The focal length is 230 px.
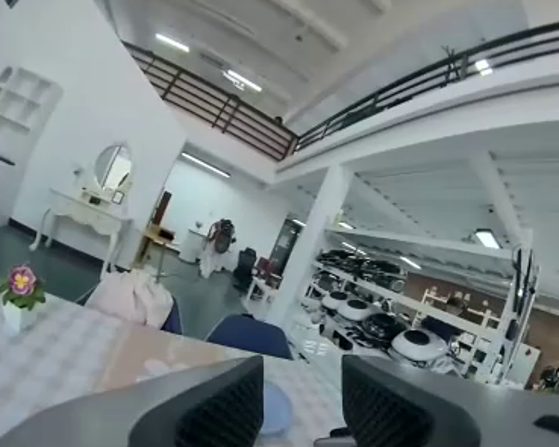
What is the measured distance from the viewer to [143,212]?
2739 mm

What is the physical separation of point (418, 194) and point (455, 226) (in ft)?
3.460

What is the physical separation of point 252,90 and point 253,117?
11.906 ft

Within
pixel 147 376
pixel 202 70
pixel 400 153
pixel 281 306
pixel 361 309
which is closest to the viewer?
pixel 147 376

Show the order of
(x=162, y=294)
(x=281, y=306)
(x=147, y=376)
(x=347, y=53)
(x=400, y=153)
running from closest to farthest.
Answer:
1. (x=147, y=376)
2. (x=162, y=294)
3. (x=400, y=153)
4. (x=281, y=306)
5. (x=347, y=53)

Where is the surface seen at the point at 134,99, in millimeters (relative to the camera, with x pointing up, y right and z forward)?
(1646, -1903, 2610)

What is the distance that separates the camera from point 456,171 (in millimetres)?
2060

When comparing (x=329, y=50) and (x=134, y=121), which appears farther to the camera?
(x=329, y=50)

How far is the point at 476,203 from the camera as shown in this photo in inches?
90.97

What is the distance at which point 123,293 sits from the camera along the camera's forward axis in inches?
26.86

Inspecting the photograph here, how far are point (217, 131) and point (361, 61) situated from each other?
3.229 m

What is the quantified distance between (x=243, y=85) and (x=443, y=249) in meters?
8.138

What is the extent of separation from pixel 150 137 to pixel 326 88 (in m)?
4.227

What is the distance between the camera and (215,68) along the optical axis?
23.202ft

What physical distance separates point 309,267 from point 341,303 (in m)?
0.707

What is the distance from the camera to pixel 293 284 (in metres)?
2.513

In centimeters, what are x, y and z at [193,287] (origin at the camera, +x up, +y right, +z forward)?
(-101.7, -142.5, 355.4)

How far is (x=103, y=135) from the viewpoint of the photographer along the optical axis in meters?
2.490

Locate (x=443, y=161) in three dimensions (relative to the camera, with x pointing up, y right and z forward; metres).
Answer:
(0.697, 1.698, 2.048)

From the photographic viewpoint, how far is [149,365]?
48.2 centimetres

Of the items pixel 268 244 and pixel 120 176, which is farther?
pixel 268 244

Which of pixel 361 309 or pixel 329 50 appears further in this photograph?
pixel 329 50

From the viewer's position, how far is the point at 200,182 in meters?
5.353
